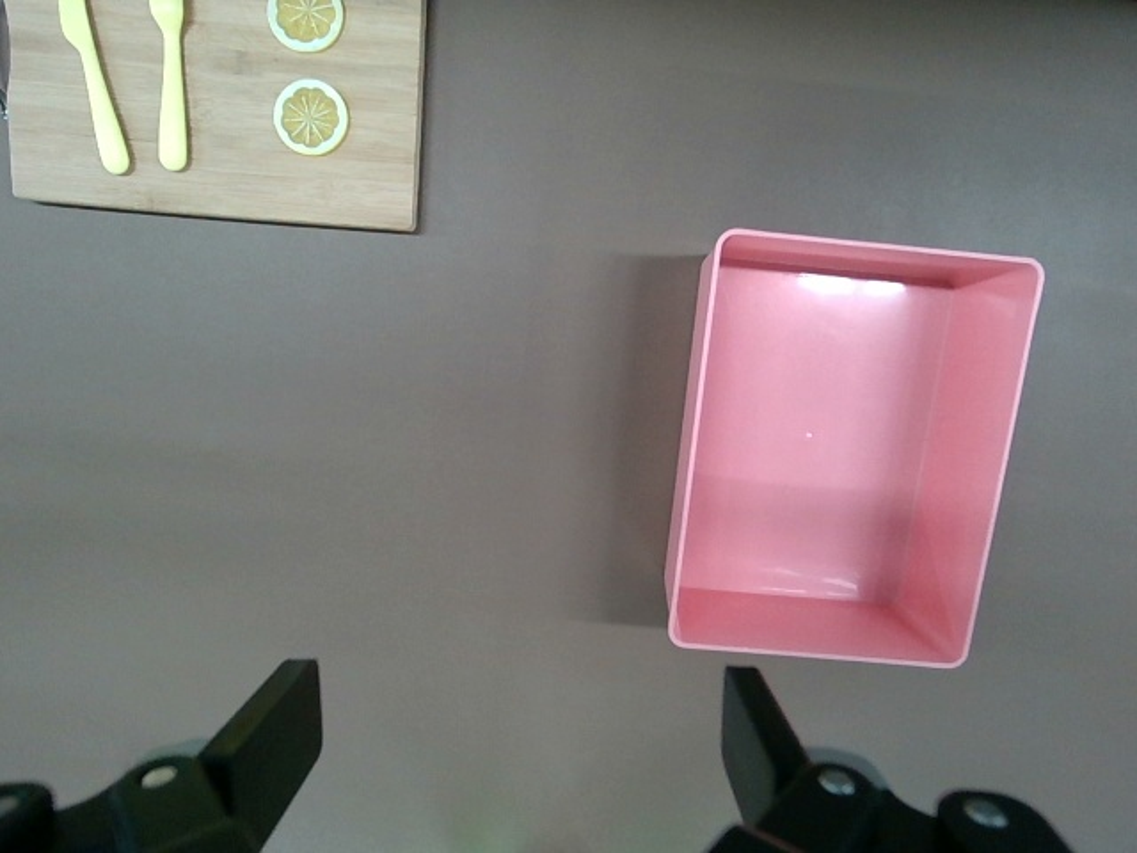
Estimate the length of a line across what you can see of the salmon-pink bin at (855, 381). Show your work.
Actual size ~ 24.8 cm
Edge pixels: (683, 432), (1005, 470)
Size in pixels = sqrt((1005 - 683)**2 + (470 - 432)**2) = 324 px
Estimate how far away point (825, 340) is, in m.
0.594
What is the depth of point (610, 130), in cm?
56.5
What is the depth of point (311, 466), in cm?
61.3
